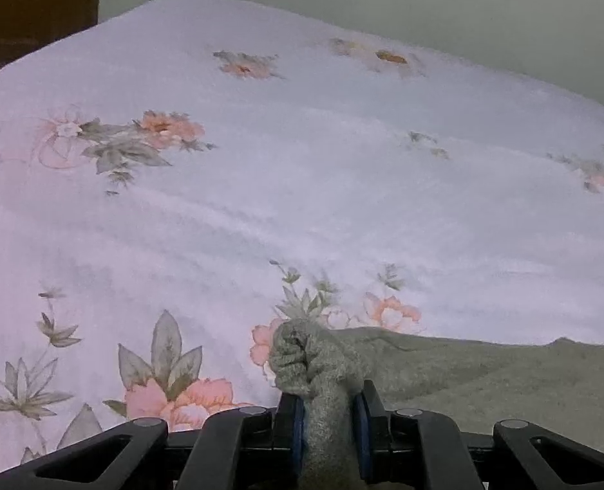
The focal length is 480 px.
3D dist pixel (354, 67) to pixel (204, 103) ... 28.3 cm
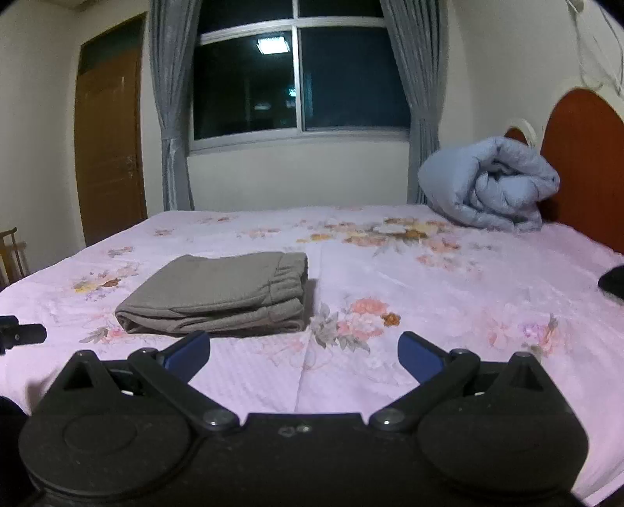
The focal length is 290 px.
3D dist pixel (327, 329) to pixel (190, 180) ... 185.1 cm
